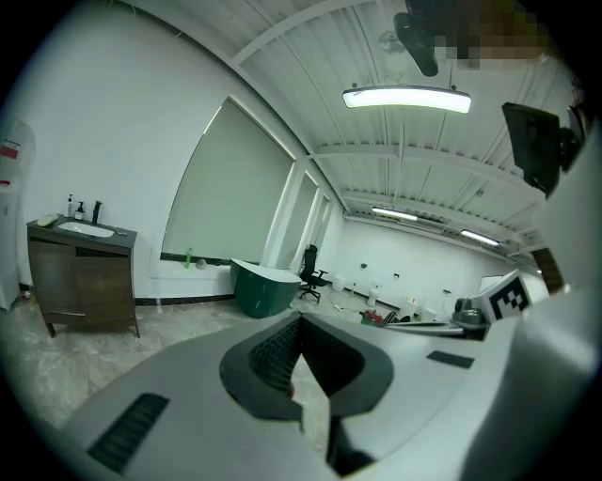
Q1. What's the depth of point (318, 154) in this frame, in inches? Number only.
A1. 91

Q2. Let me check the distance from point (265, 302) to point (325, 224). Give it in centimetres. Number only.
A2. 290

